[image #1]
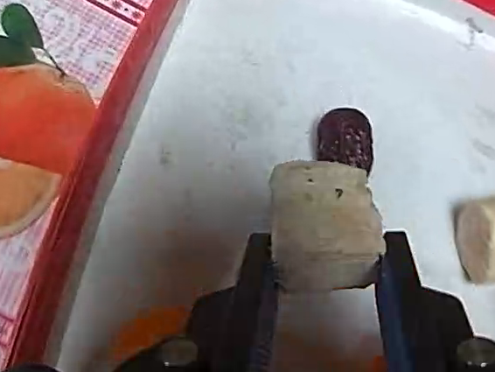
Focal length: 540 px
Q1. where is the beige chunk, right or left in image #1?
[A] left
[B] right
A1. [B]

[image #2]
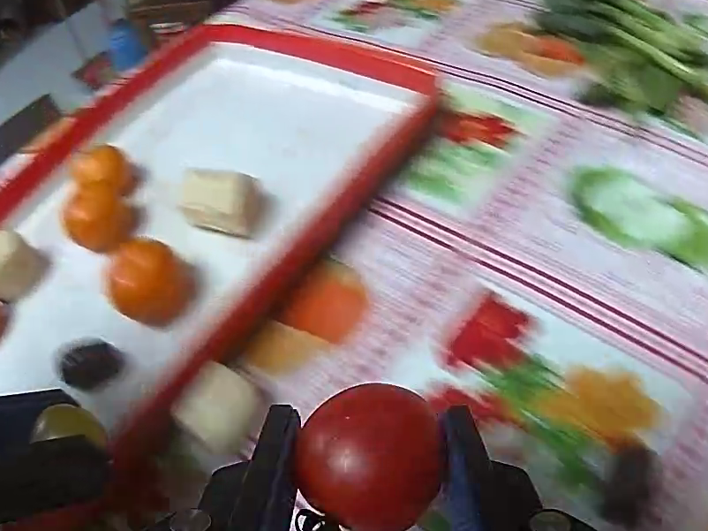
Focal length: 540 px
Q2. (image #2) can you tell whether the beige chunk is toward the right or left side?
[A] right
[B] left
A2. [B]

